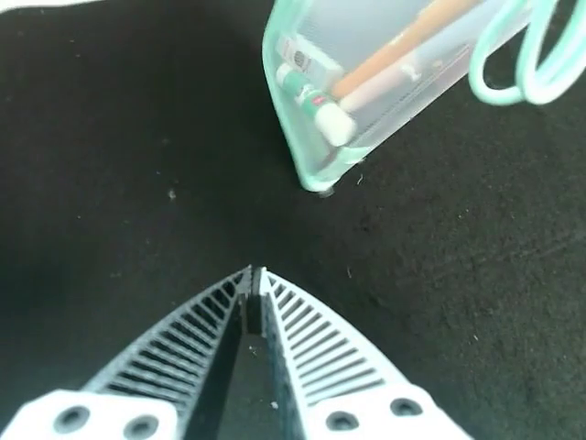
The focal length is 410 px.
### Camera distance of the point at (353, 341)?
99 millimeters.

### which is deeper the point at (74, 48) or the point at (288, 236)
The point at (74, 48).

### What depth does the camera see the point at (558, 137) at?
321 millimeters.

